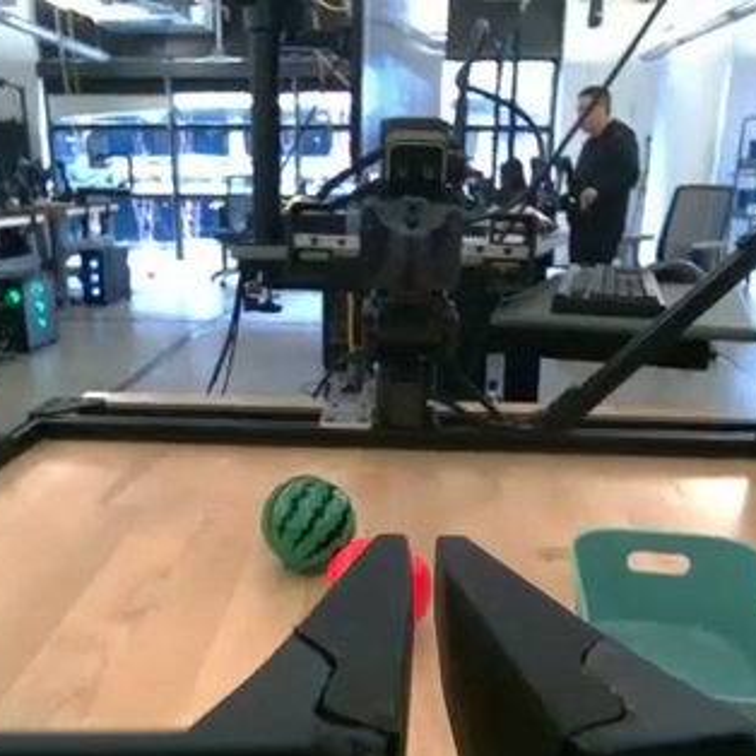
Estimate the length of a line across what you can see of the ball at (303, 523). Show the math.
Physical size ~ 5.9 cm
Opposite edges: (275, 552), (338, 489)
Size in pixels = sqrt((338 - 275)**2 + (552 - 489)**2) = 89 px
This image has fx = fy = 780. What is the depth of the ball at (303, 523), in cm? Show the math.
Distance from the camera = focal length * physical size / size in pixels = 780 * 5.9 / 89 = 51.7 cm
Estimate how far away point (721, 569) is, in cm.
44.1
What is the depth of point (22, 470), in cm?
71.5
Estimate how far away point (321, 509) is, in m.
0.51
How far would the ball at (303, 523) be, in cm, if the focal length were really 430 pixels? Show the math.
Distance from the camera = focal length * physical size / size in pixels = 430 * 5.9 / 89 = 28.5 cm
